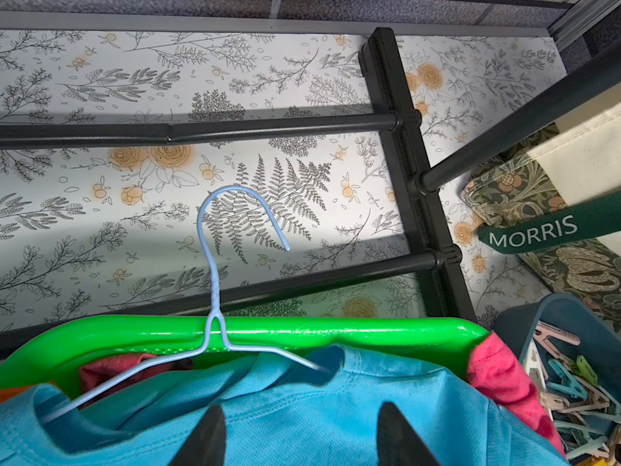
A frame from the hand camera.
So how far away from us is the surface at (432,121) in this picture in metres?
Around 0.448 m.

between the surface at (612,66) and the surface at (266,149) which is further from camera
The surface at (266,149).

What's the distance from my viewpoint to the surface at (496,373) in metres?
Around 0.271 m.

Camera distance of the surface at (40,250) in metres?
Around 0.267 m.

